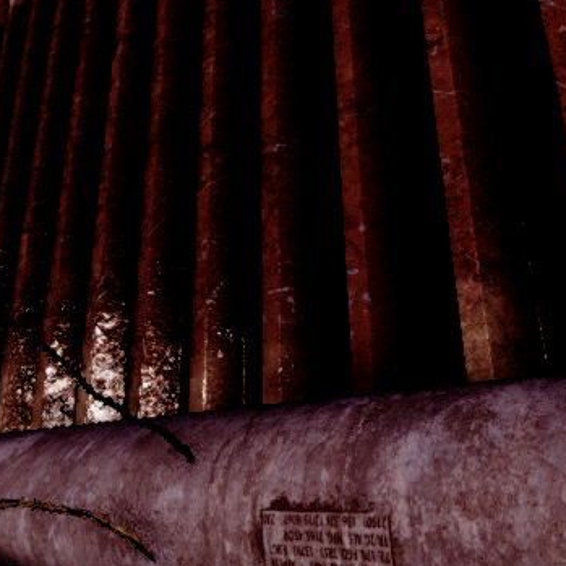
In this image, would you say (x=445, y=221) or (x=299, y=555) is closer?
(x=299, y=555)

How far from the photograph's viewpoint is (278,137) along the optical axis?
2.82 meters

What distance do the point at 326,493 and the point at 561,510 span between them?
1.87 ft

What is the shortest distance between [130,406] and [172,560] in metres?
1.53

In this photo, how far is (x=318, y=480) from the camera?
1370mm

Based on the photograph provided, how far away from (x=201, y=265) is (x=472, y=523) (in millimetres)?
2148

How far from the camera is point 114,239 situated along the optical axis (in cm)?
366

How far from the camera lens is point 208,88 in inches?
130

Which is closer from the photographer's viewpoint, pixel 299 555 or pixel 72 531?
pixel 299 555

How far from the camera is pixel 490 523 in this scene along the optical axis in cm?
106

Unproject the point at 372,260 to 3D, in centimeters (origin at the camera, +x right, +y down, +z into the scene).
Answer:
(40, -10, 228)

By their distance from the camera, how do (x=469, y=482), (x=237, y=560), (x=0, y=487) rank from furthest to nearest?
(x=0, y=487)
(x=237, y=560)
(x=469, y=482)

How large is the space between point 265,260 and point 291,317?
337mm

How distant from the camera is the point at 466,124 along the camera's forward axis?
6.97 ft

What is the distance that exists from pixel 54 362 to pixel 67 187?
1323mm

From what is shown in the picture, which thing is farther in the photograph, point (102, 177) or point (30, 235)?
point (30, 235)

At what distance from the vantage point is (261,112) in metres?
2.93

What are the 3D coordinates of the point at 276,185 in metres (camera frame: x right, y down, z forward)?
(-0.02, -0.51, 2.73)

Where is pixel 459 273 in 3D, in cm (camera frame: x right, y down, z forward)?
(70, -4, 198)

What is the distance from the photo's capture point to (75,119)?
4.31 meters

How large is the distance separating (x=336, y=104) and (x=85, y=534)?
213cm

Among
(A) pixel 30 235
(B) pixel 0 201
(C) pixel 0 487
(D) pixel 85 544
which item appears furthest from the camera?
(B) pixel 0 201

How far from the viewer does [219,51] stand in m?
3.36
